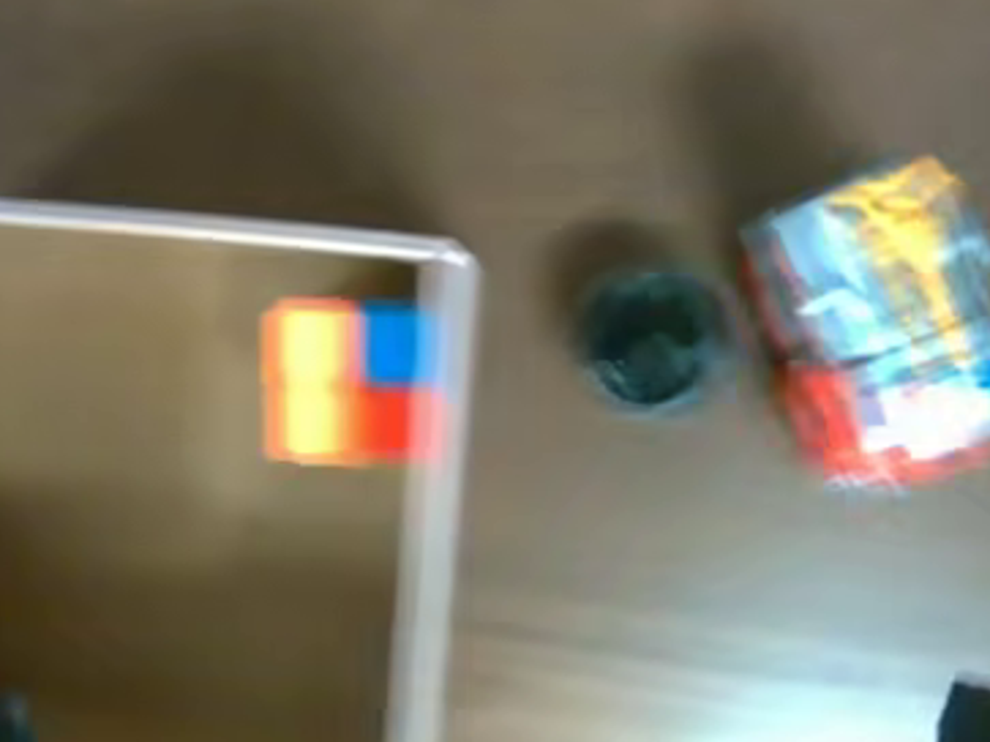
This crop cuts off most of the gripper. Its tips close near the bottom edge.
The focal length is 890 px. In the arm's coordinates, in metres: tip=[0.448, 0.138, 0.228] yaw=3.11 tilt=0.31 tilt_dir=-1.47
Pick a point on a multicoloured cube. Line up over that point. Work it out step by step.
Multicoloured cube: pixel (345, 347)
Spot straight below the gripper: (497, 430)
Error right in the image ≈ -0.048 m
Error up in the image ≈ 0.033 m
Image right, in the arm's axes = (cos(yaw), sin(yaw)) = (cos(3.11), sin(3.11)) = (-1.000, 0.032)
Image up, in the arm's axes = (-sin(yaw), cos(yaw)) = (-0.032, -1.000)
Move = error right * image right + error up * image up = -0.048 * (-1.000, 0.032) + 0.033 * (-0.032, -1.000) = (0.047, -0.035) m
Target = tip + move = (0.448, 0.138) + (0.047, -0.035) = (0.495, 0.103) m
Length of the move = sqrt(0.047^2 + (-0.035)^2) = 0.059 m
Lined up already (within 0.02 m)? 0.059 >= 0.02, so no
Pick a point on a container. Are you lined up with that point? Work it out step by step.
Container: pixel (42, 536)
Spot straight below the gripper: (497, 430)
Error right in the image ≈ -0.178 m
Error up in the image ≈ -0.044 m
Image right, in the arm's axes = (cos(yaw), sin(yaw)) = (cos(3.11), sin(3.11)) = (-1.000, 0.032)
Image up, in the arm's axes = (-sin(yaw), cos(yaw)) = (-0.032, -1.000)
Move = error right * image right + error up * image up = -0.178 * (-1.000, 0.032) + (-0.044) * (-0.032, -1.000) = (0.179, 0.038) m
Target = tip + move = (0.448, 0.138) + (0.179, 0.038) = (0.627, 0.176) m
Length of the move = sqrt(0.179^2 + 0.038^2) = 0.183 m
Lined up (within 0.02 m)? 0.183 >= 0.02, so no
